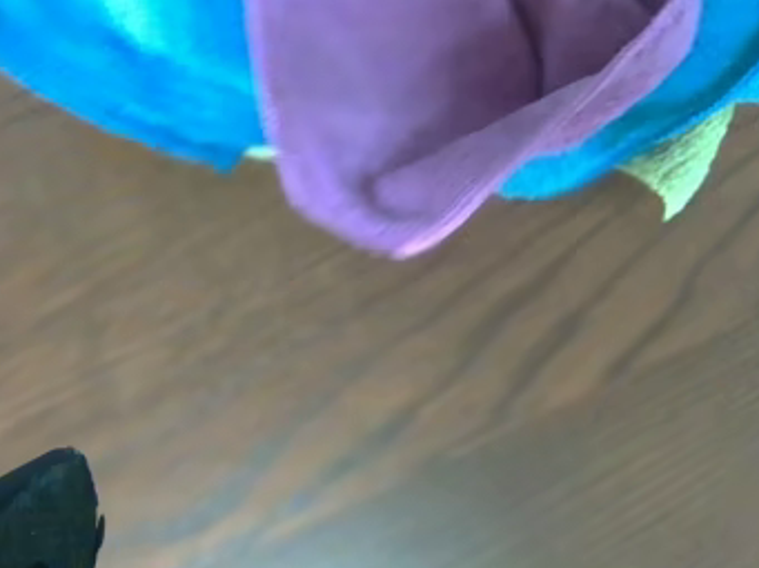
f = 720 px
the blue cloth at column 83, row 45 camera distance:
249 millimetres
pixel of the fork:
can't see any fork
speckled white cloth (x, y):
not in frame
